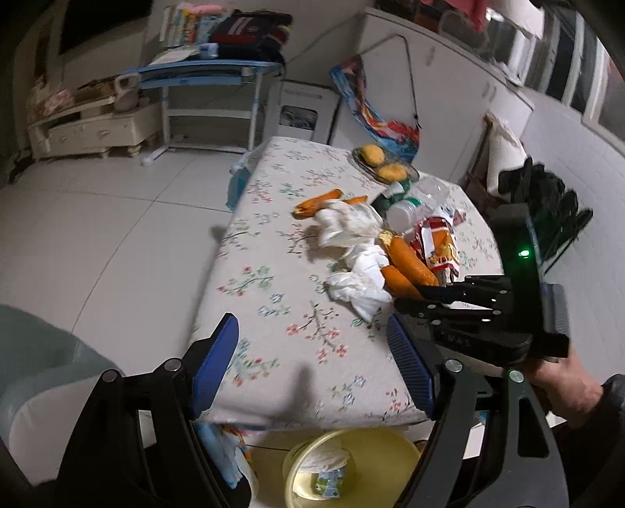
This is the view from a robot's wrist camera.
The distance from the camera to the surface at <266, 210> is 29.9 centimeters.
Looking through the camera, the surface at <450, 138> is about 112.5 centimeters away.
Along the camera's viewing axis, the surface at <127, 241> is 72.4 centimeters out.
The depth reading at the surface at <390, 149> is 116.7 centimeters.
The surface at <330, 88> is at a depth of 103.9 centimeters.
